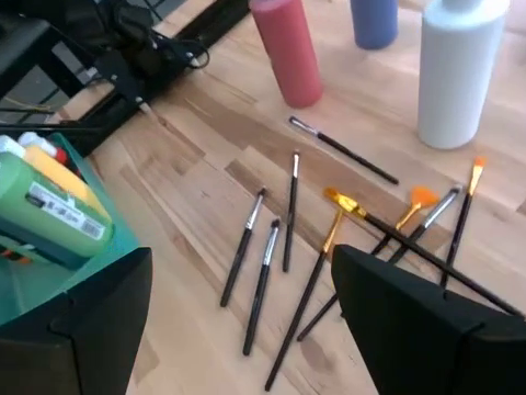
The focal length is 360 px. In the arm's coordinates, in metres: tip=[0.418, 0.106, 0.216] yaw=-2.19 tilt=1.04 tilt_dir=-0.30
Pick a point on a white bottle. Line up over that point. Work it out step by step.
White bottle: at (462, 22)
Going straight down, the gripper lands at: (368, 366)
Error right in the picture: about 0.121 m
Error up in the picture: about 0.180 m
Picture right, in the arm's axes = (cos(yaw), sin(yaw)) = (cos(-2.19), sin(-2.19)) = (-0.580, -0.814)
Picture up, in the arm's axes = (-sin(yaw), cos(yaw)) = (0.814, -0.580)
Move = error right * picture right + error up * picture up = 0.121 * (-0.580, -0.814) + 0.180 * (0.814, -0.580) = (0.076, -0.203) m
Target = tip + move = (0.418, 0.106) + (0.076, -0.203) = (0.494, -0.097) m
Length of the move = sqrt(0.076^2 + (-0.203)^2) = 0.217 m
Lined up before the move (within 0.02 m)? 0.217 >= 0.02, so no
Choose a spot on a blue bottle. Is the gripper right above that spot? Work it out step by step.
Blue bottle: at (375, 15)
Going straight down, the gripper lands at: (368, 366)
Error right in the picture: about 0.095 m
Error up in the picture: about 0.350 m
Picture right, in the arm's axes = (cos(yaw), sin(yaw)) = (cos(-2.19), sin(-2.19)) = (-0.580, -0.814)
Picture up, in the arm's axes = (-sin(yaw), cos(yaw)) = (0.814, -0.580)
Move = error right * picture right + error up * picture up = 0.095 * (-0.580, -0.814) + 0.350 * (0.814, -0.580) = (0.230, -0.280) m
Target = tip + move = (0.418, 0.106) + (0.230, -0.280) = (0.648, -0.174) m
Length of the move = sqrt(0.230^2 + (-0.280)^2) = 0.362 m
Lined up (within 0.02 m)? 0.362 >= 0.02, so no
